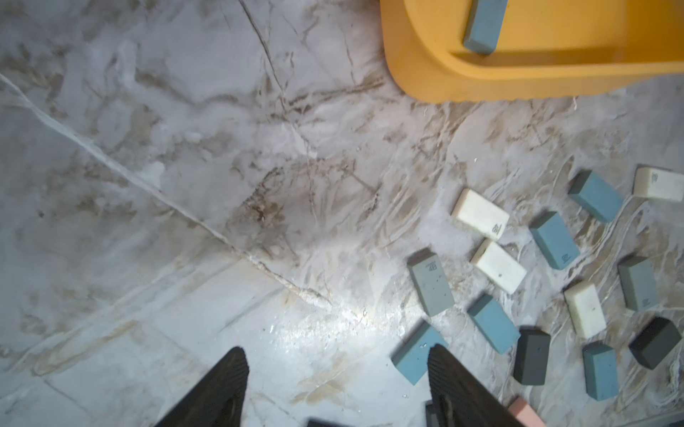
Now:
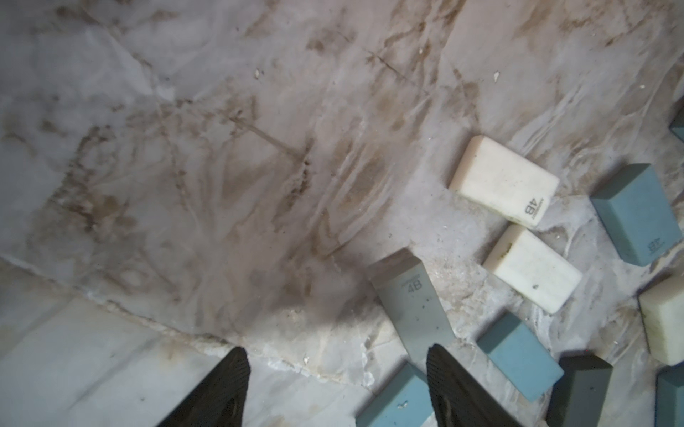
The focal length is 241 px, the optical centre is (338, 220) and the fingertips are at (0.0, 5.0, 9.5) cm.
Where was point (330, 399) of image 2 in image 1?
[376, 343]
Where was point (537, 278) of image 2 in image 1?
[500, 270]
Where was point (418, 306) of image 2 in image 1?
[434, 280]
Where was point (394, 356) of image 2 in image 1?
[417, 316]
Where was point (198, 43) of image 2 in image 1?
[332, 133]
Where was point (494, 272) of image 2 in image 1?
[476, 264]
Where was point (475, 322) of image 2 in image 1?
[466, 298]
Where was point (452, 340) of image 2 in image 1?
[453, 309]
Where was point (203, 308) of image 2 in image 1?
[311, 272]
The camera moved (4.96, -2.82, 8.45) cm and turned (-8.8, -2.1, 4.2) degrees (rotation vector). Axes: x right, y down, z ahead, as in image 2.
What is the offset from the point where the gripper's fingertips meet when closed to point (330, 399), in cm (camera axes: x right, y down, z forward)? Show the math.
In image 1: (376, 343)
Lens distortion: small
Corrected for the turn = (376, 343) rotated by (8.8, 2.1, -4.2) degrees = (390, 297)
Disparity in y = 297 - 399 = -102 px
Pixels from centre = 297 - 220 = 77 px
Depth = (focal length * move down - pixels from centre * move ahead) / disparity = (241 * (-2.82) - 77 * 8.45) / (-102) = (-679.62 - 650.65) / (-102) = -1330.27 / (-102) = 13.0 cm
Right of the camera: about -0.4 cm
Down from the camera: about 9.0 cm
Offset = (right, down, depth) - fingertips = (-0.4, 9.0, 13.0) - (0.0, 5.0, 9.5) = (-0.4, 4.0, 3.5) cm
Between the fingers? no
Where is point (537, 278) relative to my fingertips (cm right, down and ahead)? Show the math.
In image 1: (500, 270)
Lens distortion: small
Corrected for the turn = (500, 270) rotated by (8.8, 2.1, -4.2) degrees = (512, 221)
Disparity in y = 221 - 278 = -57 px
Pixels from centre = 221 - 220 = 1 px
Depth = (focal length * move down - pixels from centre * move ahead) / disparity = (241 * (-2.82) - 1 * 8.45) / (-57) = (-679.62 - 8.45) / (-57) = -688.07 / (-57) = 12.1 cm
Right of the camera: about 10.0 cm
Down from the camera: about 2.7 cm
Offset = (right, down, depth) - fingertips = (10.0, 2.7, 12.1) - (0.0, 5.0, 9.5) = (10.0, -2.3, 2.6) cm
Between the fingers? no
